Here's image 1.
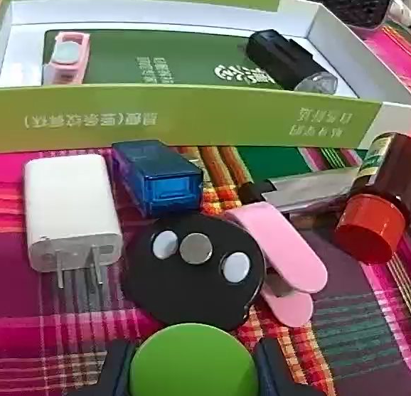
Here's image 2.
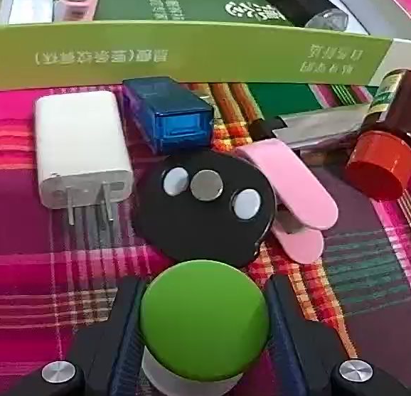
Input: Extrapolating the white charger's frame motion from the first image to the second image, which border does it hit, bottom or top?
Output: Top
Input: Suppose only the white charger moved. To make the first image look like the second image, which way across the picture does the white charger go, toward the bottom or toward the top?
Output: Toward the top
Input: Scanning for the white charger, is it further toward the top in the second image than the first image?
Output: Yes
